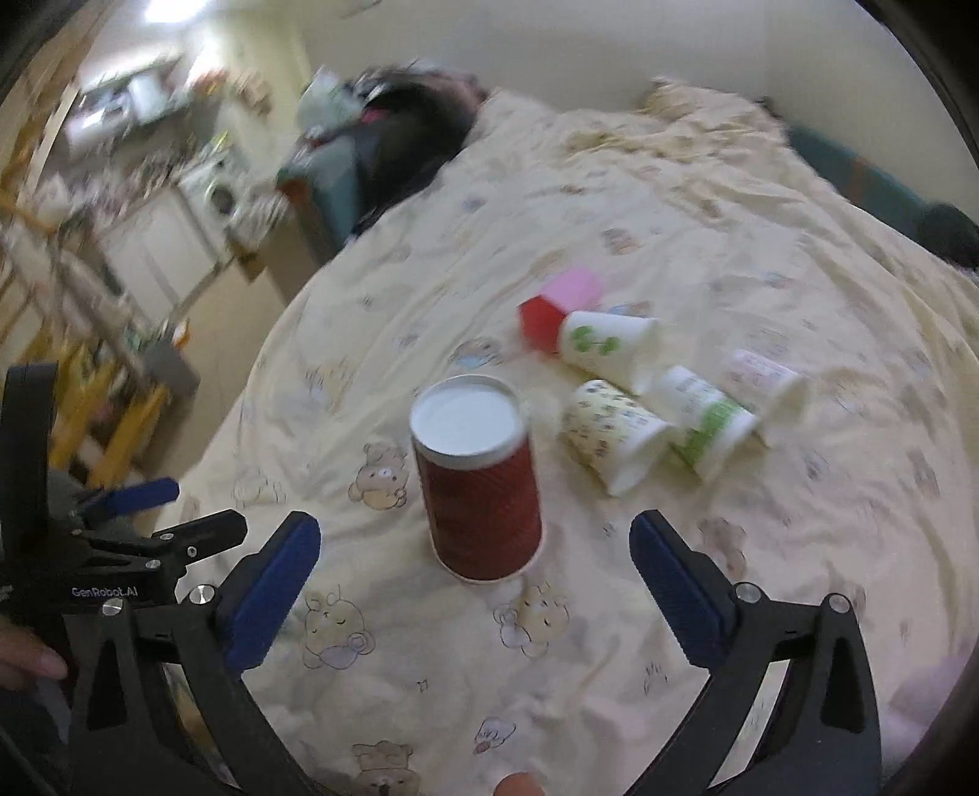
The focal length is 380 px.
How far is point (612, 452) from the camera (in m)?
0.246
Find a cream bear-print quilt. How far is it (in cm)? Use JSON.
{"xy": [405, 678], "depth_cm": 20.2}
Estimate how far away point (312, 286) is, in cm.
45.7
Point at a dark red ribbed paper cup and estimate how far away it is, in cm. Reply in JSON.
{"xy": [470, 438], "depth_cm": 17.6}
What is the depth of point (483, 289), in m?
0.459
